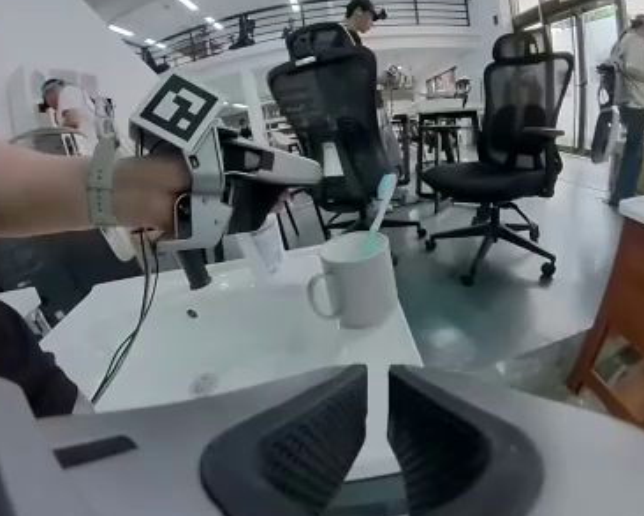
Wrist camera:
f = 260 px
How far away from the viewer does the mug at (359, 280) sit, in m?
0.282 m.
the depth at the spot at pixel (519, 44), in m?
0.821 m.
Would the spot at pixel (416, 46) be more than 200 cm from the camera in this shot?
Yes.
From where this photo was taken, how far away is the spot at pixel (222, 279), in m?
0.518 m.
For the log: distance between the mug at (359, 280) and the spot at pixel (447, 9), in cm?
690.8 cm.
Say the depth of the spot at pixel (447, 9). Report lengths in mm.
3878 mm.
